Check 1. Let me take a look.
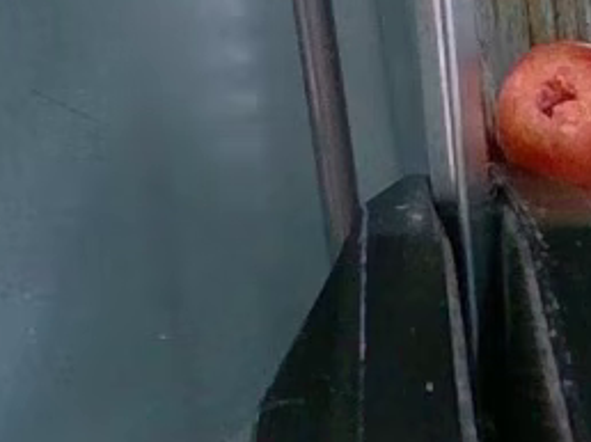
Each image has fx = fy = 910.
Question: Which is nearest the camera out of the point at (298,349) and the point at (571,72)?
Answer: The point at (298,349).

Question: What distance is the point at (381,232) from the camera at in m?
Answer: 0.078 meters.

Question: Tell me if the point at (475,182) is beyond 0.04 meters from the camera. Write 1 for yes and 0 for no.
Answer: 1

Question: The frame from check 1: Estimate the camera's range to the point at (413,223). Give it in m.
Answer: 0.078 meters.

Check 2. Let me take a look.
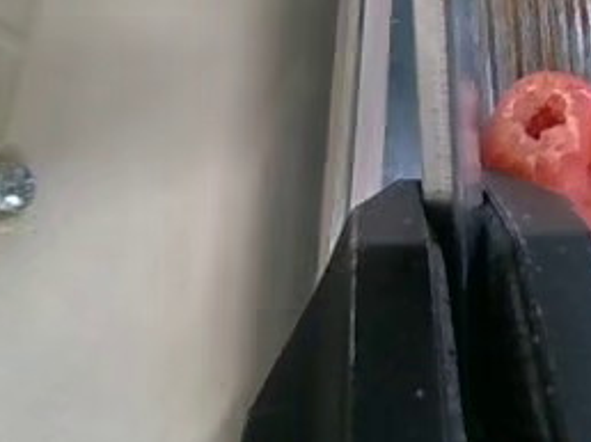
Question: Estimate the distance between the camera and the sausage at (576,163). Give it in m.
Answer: 0.093 meters.

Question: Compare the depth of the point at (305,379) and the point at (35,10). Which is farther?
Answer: The point at (35,10).

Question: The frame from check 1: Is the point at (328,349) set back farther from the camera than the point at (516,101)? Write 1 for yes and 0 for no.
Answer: 0

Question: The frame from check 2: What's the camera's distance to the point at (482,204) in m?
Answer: 0.087 meters.

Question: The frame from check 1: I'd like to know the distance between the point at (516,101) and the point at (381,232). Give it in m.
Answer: 0.025 meters.

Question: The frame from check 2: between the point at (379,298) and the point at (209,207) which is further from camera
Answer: The point at (209,207).

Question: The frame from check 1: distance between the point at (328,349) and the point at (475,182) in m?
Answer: 0.023 meters.

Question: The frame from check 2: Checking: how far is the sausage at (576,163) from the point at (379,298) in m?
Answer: 0.034 meters.

